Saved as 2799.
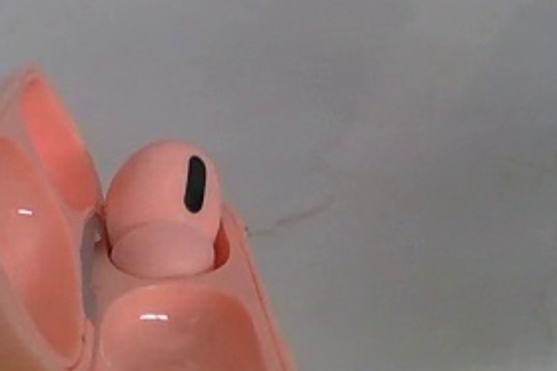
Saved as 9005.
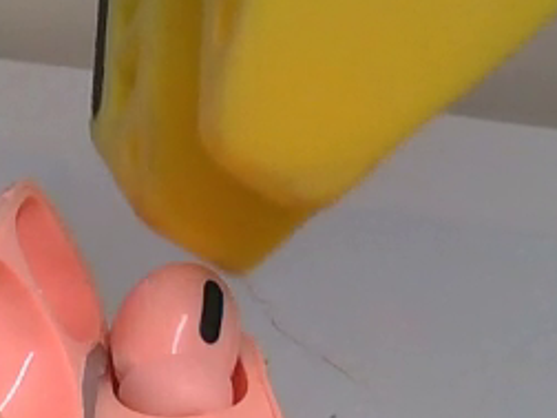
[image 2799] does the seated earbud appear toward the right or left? Left
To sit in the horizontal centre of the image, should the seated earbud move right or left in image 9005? Right
